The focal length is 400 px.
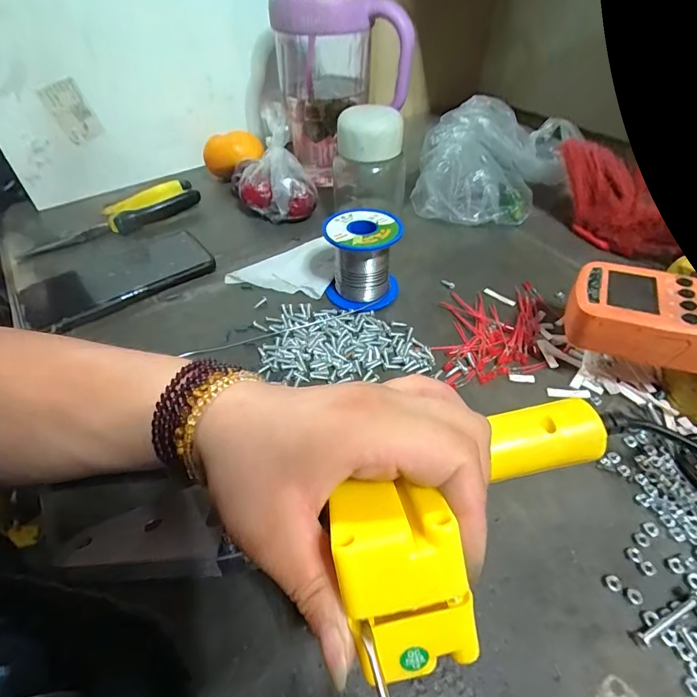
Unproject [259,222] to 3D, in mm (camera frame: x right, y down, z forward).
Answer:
(-99, -141, 444)

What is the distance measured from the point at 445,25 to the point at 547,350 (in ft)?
2.186

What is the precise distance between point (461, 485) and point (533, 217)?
1.350ft

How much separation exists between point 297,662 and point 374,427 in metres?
0.129

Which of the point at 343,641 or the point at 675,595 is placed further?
the point at 675,595

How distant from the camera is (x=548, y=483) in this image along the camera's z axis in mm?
248

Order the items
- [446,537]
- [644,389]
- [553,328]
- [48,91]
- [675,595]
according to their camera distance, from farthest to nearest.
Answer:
[48,91], [553,328], [644,389], [675,595], [446,537]

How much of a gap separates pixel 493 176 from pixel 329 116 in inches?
7.93

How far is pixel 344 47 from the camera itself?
0.441 m

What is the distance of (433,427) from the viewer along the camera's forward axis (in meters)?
0.148

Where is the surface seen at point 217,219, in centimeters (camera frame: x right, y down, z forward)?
(-15.0, -14.8, 45.4)

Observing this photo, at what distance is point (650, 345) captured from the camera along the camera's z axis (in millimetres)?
250

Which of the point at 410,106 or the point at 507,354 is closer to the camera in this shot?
the point at 507,354

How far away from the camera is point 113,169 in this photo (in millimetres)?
468

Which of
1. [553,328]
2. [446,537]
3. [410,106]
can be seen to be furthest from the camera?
[410,106]

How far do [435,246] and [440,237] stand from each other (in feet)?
0.055

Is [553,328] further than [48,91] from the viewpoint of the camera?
No

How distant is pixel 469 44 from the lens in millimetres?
746

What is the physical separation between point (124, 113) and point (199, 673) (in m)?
0.636

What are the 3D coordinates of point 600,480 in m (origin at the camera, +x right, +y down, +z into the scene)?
(0.153, 0.079, 0.248)

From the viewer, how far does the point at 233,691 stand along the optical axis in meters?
0.180

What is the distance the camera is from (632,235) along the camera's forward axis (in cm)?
39.1

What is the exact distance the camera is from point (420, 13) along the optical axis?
0.622 metres
